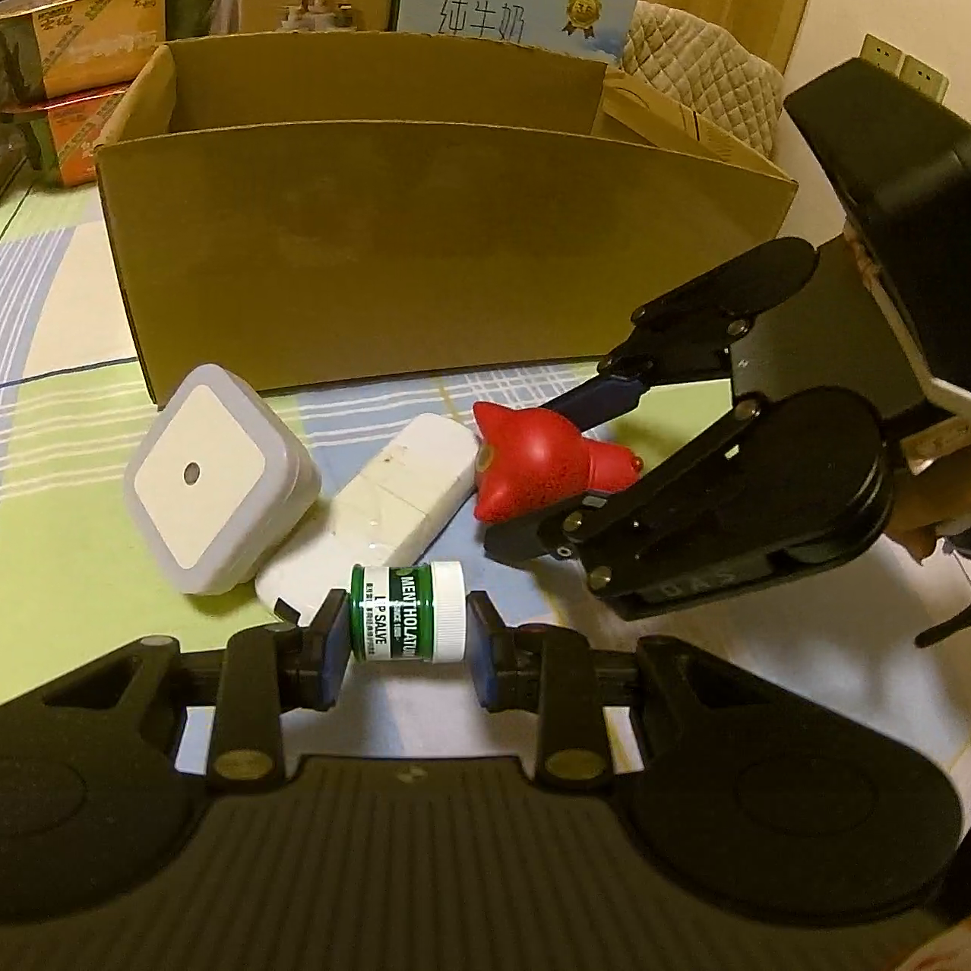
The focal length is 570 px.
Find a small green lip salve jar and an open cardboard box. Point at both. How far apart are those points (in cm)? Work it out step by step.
Small green lip salve jar: at (407, 612), depth ≈ 14.1 cm
Open cardboard box: at (424, 249), depth ≈ 21.3 cm
Offset across the image ≈ 12.2 cm
Depth offset = 21.3 - 14.1 = 7.2 cm
Distance = √(offset across the image² + depth offset²) = √(12.2² + 7.2²) = 14.2 cm
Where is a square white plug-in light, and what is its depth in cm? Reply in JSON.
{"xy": [212, 469], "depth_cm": 17.5}
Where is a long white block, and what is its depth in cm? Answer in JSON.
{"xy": [401, 484], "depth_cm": 21.4}
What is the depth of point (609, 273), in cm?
24.8
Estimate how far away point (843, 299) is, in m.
0.120
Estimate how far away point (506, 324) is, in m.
0.259
